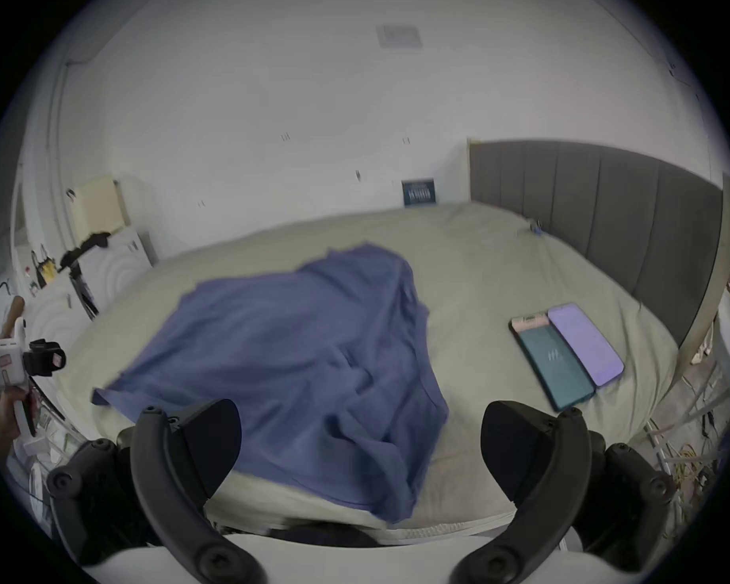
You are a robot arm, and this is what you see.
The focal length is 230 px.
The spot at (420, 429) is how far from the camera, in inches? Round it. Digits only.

8

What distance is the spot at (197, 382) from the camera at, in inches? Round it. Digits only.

11

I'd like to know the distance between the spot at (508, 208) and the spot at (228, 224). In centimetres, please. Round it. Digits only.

144

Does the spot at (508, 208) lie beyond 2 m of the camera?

no

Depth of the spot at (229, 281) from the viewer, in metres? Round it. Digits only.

0.55

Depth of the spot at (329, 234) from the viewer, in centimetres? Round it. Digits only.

78

